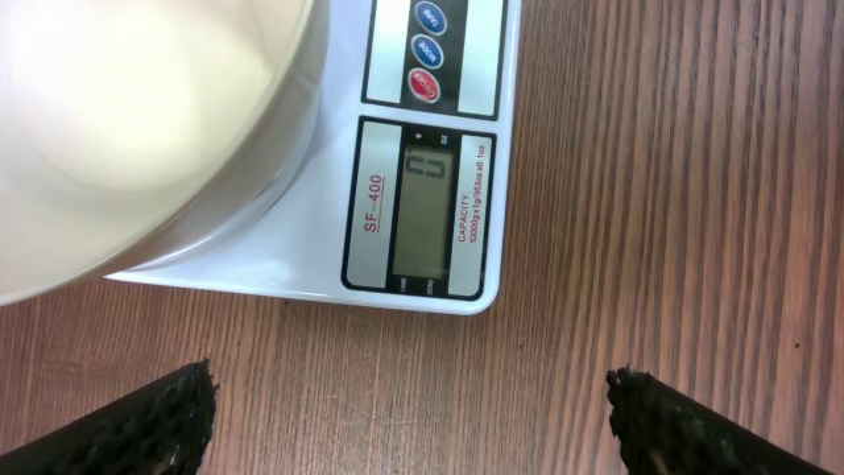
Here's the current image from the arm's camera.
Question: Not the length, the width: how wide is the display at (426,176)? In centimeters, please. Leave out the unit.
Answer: 2.0

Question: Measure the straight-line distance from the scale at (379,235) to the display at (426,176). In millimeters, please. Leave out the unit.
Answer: 30

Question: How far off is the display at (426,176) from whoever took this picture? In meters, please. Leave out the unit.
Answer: 0.168

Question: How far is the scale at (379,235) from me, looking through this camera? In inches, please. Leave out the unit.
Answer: 6.5

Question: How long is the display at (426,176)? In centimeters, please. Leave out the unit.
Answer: 5.0

